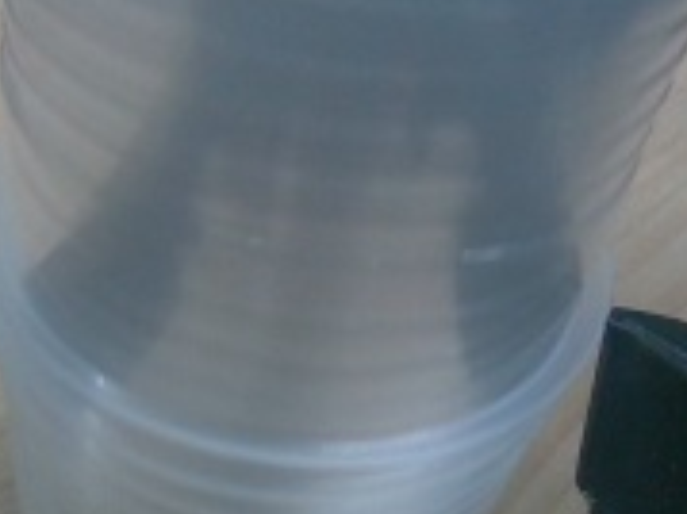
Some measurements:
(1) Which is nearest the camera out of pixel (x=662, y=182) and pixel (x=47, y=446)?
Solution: pixel (x=47, y=446)
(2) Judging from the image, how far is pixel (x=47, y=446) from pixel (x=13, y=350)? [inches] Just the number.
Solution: 0.4
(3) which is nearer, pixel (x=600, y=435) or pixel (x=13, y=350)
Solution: pixel (x=13, y=350)
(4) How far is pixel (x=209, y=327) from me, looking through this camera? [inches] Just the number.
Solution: 2.8
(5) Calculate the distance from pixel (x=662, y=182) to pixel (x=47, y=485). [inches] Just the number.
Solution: 10.0
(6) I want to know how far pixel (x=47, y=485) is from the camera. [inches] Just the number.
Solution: 3.5
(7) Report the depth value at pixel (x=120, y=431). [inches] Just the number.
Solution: 3.0
